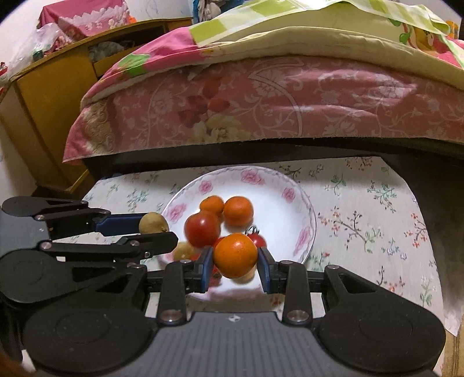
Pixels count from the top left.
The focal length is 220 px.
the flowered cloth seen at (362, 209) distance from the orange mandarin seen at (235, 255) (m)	0.202
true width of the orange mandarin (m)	0.028
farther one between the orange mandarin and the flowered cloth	flowered cloth
